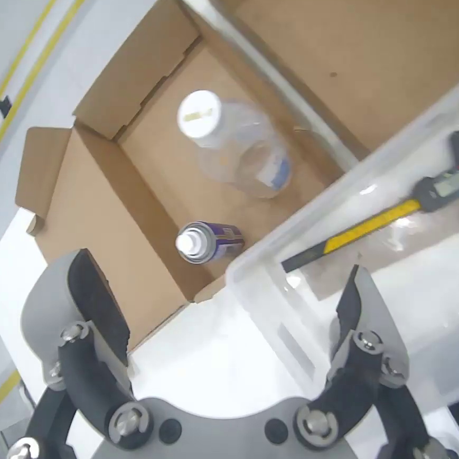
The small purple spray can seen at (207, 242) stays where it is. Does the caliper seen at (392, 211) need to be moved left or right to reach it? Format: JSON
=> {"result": "left"}
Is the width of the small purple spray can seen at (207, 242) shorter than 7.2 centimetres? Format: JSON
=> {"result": true}
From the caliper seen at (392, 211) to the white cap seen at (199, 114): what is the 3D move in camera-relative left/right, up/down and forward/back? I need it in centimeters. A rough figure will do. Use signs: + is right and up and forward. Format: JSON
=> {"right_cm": -19, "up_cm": 4, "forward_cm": -11}
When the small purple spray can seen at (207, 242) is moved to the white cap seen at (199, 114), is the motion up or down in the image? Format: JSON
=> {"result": "up"}
